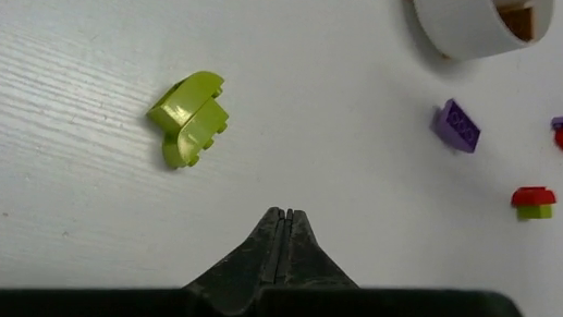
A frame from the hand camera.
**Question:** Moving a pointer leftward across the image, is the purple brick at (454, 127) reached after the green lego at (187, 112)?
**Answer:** no

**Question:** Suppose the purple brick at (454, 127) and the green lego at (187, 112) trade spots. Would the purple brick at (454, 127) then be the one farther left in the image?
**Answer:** yes

